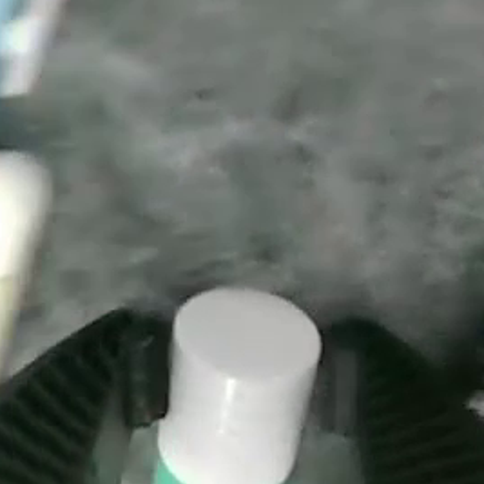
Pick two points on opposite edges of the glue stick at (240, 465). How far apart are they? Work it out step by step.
Actual size ≈ 1.9 cm
Endpoints: (158, 453), (286, 473)
Size in the image = √((286 - 158)² + (473 - 453)²) = 130 px
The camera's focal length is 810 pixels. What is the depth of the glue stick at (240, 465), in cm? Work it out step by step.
Depth = focal length · actual size / size in the image = 810 · 1.9 / 130 = 11.8 cm
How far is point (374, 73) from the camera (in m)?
0.102
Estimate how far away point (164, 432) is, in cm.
12.0
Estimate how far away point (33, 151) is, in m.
0.112
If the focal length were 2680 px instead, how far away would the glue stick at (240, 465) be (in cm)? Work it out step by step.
Depth = focal length · actual size / size in the image = 2680 · 1.9 / 130 = 39.2 cm
